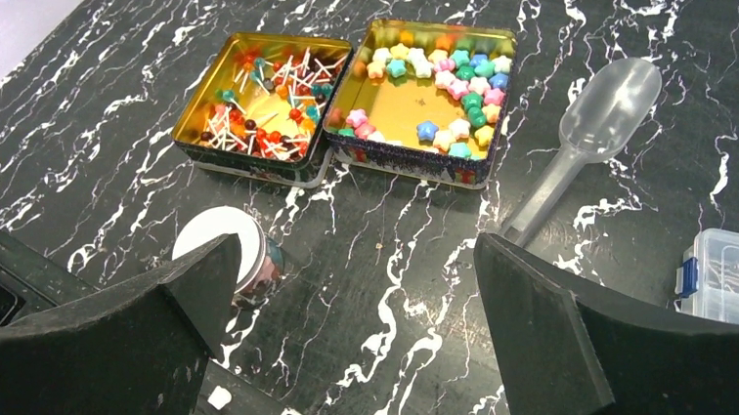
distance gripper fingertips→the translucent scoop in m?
0.344
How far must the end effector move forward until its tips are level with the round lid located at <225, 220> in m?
0.144
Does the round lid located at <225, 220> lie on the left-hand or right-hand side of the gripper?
left
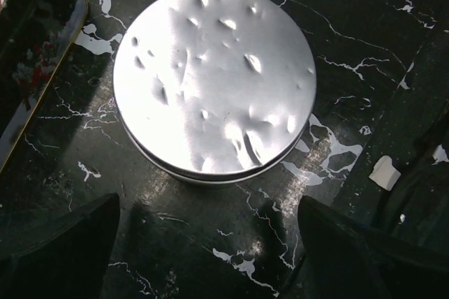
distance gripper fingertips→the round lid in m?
0.061
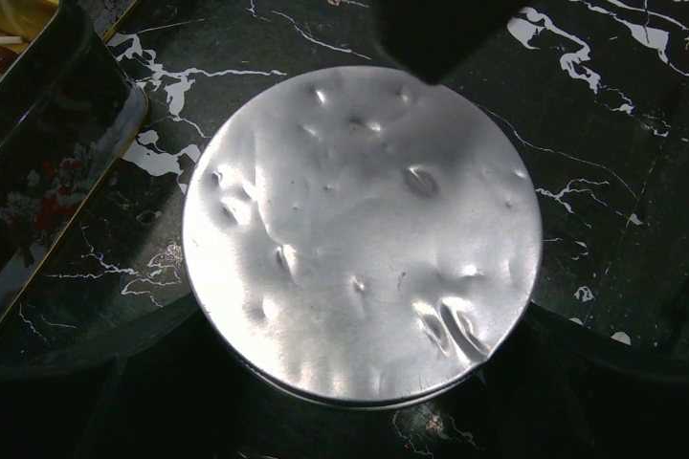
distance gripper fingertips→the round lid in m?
0.061
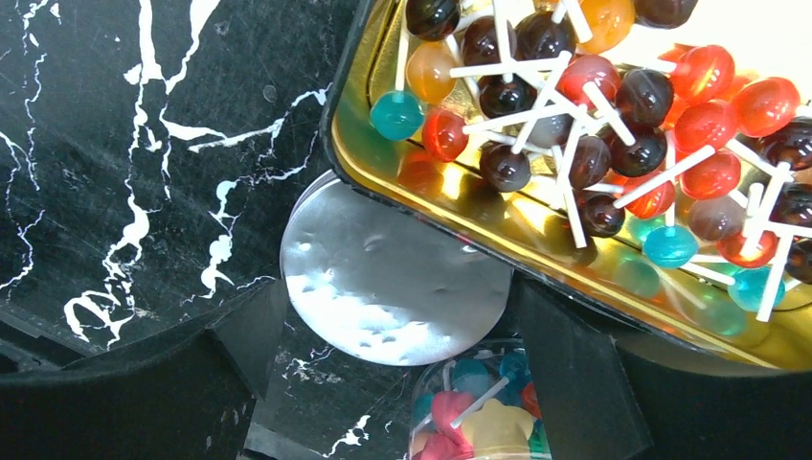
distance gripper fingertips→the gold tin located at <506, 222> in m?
0.053
